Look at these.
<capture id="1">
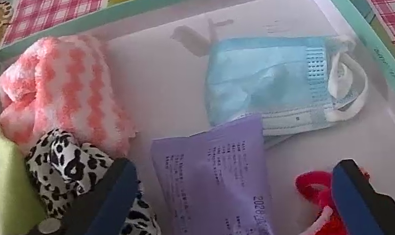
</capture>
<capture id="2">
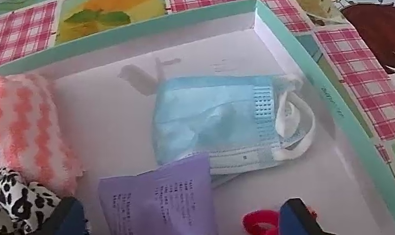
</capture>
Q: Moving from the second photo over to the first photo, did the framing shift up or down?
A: Down
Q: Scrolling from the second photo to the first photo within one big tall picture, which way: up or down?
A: Down
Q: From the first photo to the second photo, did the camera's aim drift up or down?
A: Up
